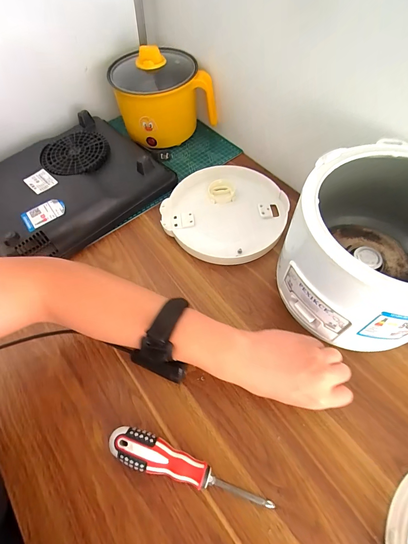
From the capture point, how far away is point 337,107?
85.2cm

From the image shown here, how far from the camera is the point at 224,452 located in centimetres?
33.0

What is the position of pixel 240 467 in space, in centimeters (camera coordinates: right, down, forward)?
(4.2, 22.3, 32.3)

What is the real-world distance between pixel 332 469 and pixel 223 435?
0.415 feet

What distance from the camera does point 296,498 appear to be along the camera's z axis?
0.308 metres

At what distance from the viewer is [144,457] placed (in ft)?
0.991

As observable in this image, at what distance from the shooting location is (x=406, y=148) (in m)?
0.337

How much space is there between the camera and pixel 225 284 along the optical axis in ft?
1.442

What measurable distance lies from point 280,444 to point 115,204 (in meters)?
0.438

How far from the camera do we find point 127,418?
350 mm

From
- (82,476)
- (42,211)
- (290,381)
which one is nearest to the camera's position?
(290,381)

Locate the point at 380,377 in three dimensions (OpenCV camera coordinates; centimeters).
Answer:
(23.2, 13.9, 37.2)

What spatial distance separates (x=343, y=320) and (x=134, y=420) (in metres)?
0.273

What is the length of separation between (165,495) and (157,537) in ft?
0.112

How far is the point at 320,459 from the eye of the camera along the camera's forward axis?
0.325 meters

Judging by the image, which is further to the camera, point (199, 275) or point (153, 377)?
point (199, 275)

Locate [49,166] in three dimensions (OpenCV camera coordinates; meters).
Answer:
(-0.290, -0.198, 0.529)

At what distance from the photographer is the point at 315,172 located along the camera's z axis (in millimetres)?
320

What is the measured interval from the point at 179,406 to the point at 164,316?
13.5 centimetres

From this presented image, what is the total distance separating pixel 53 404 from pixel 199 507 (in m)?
0.216

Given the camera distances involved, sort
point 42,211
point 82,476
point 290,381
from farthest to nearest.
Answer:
point 42,211 → point 82,476 → point 290,381

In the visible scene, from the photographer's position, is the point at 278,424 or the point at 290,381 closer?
the point at 290,381

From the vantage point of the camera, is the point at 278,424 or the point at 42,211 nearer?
the point at 278,424
